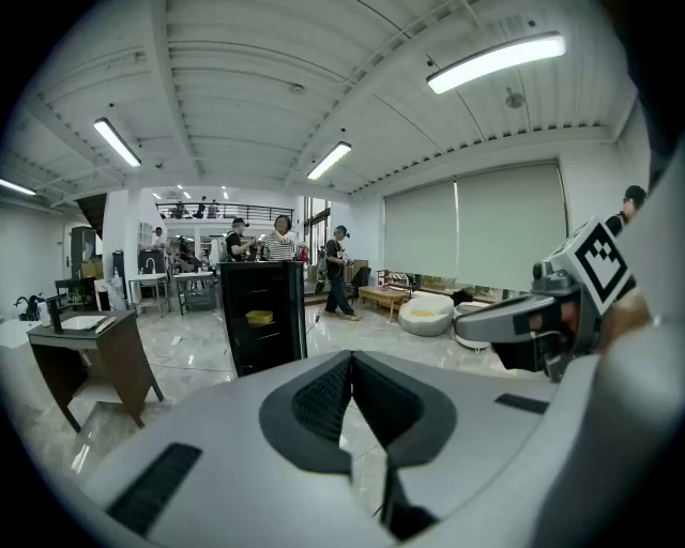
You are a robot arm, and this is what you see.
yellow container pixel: column 259, row 316
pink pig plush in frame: nope
